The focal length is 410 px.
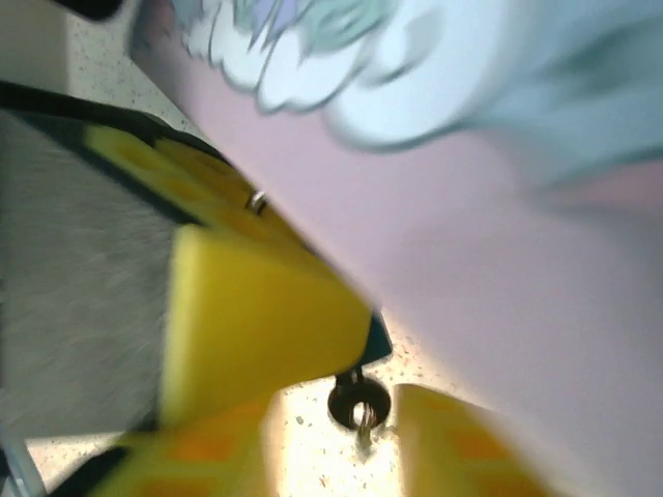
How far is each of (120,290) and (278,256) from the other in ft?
0.083

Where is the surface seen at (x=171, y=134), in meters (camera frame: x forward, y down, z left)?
(0.103, -0.030, 0.041)

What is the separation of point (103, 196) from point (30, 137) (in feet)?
0.049

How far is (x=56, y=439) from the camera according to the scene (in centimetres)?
7.2

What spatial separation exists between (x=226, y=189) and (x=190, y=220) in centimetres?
2.7

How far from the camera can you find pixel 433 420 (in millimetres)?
72

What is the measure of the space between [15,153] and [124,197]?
20mm

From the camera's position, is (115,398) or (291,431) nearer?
(115,398)

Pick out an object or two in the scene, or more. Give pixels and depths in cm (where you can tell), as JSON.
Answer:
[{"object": "padlock", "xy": [355, 399], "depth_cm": 8.8}, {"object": "bigger yellow block", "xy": [249, 311], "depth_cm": 6.6}, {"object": "key", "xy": [364, 422]}]

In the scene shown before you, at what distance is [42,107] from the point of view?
8.2 cm

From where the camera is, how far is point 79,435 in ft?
0.231

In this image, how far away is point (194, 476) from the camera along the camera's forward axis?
5.9 centimetres

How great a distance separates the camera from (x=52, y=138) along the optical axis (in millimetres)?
61

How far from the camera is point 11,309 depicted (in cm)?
6.8

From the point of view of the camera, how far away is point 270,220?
0.084 m

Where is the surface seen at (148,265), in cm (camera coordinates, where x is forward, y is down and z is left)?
(6.1, 0.2, 2.8)

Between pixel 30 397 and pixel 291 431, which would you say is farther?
pixel 291 431
